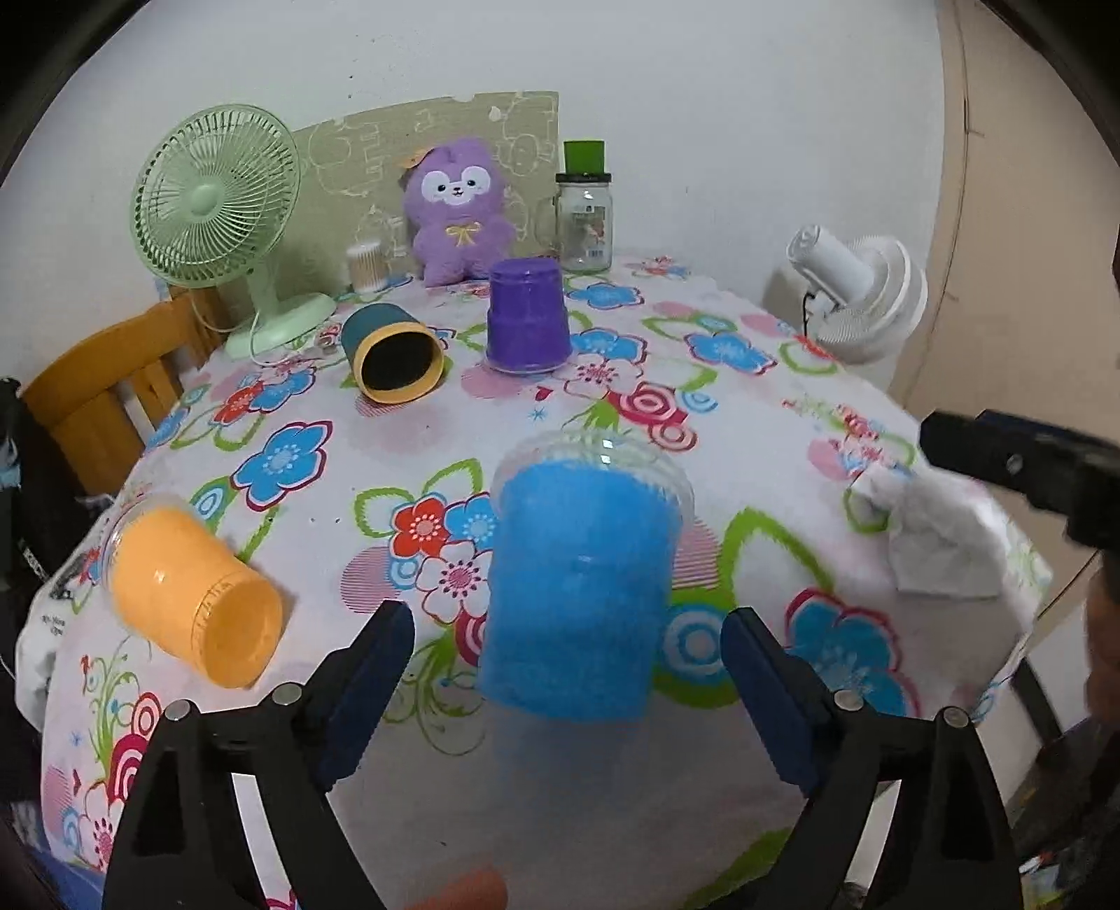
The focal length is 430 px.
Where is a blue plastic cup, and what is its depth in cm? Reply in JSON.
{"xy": [593, 509], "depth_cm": 12.4}
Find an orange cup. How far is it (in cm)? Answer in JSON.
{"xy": [208, 595], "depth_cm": 11.6}
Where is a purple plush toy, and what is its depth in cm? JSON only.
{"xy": [453, 197], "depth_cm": 44.8}
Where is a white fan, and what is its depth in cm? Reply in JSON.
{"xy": [876, 292], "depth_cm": 55.3}
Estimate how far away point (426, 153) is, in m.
0.431
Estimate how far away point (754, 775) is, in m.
0.116
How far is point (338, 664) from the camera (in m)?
0.077
